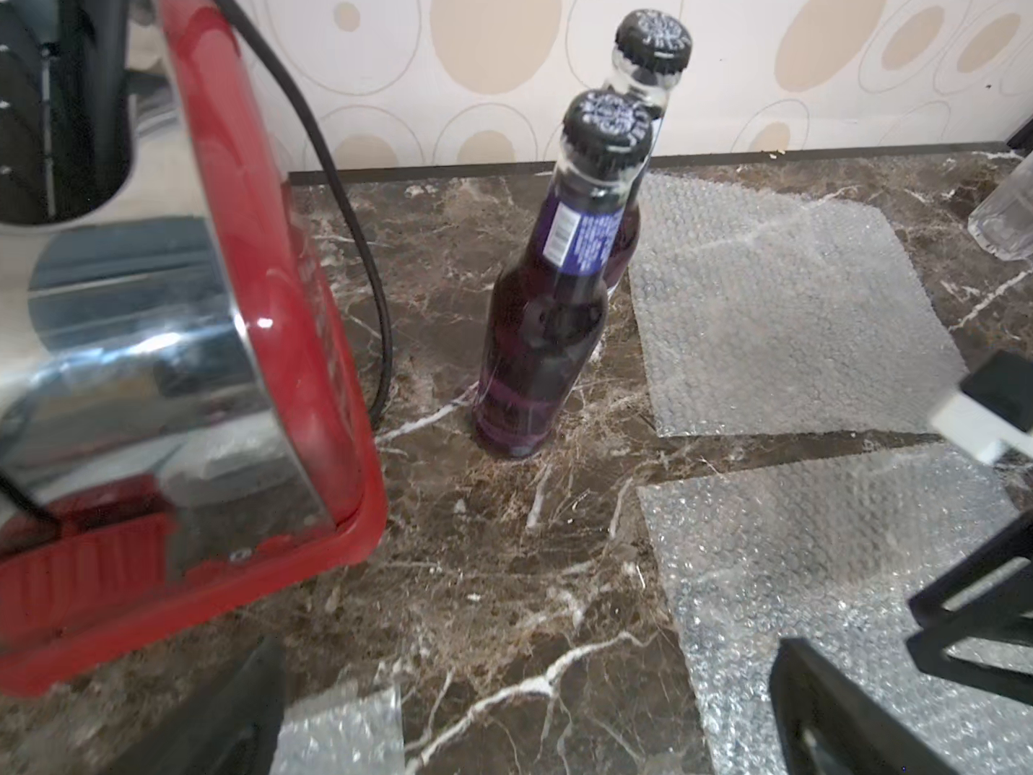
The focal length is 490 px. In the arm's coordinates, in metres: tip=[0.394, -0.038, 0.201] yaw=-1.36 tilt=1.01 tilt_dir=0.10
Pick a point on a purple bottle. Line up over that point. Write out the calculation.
Purple bottle: pixel (546, 322)
Where the gripper would land: (470, 682)
Offset right in the image: about 0.017 m
Offset up in the image: about 0.121 m
Image right, in the arm's axes = (cos(yaw), sin(yaw)) = (cos(-1.36), sin(-1.36)) = (0.209, -0.978)
Image up, in the arm's axes = (-sin(yaw), cos(yaw)) = (0.978, 0.209)
Move = offset right * image right + offset up * image up = 0.017 * (0.209, -0.978) + 0.121 * (0.978, 0.209) = (0.122, 0.009) m
New position = tip + move = (0.394, -0.038) + (0.122, 0.009) = (0.516, -0.029) m
Distance to move = sqrt(0.122^2 + 0.009^2) = 0.122 m
Lined up to begin with (within 0.02 m)? 0.122 >= 0.02, so no
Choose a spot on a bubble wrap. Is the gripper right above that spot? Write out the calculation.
Bubble wrap: pixel (791, 331)
Where the gripper would land: (470, 682)
Offset right in the image: about 0.260 m
Offset up in the image: about 0.243 m
Image right, in the arm's axes = (cos(yaw), sin(yaw)) = (cos(-1.36), sin(-1.36)) = (0.209, -0.978)
Image up, in the arm's axes = (-sin(yaw), cos(yaw)) = (0.978, 0.209)
Move = offset right * image right + offset up * image up = 0.260 * (0.209, -0.978) + 0.243 * (0.978, 0.209) = (0.292, -0.203) m
New position = tip + move = (0.394, -0.038) + (0.292, -0.203) = (0.686, -0.241) m
Distance to move = sqrt(0.292^2 + (-0.203)^2) = 0.356 m
Lined up (within 0.02 m)? 0.356 >= 0.02, so no
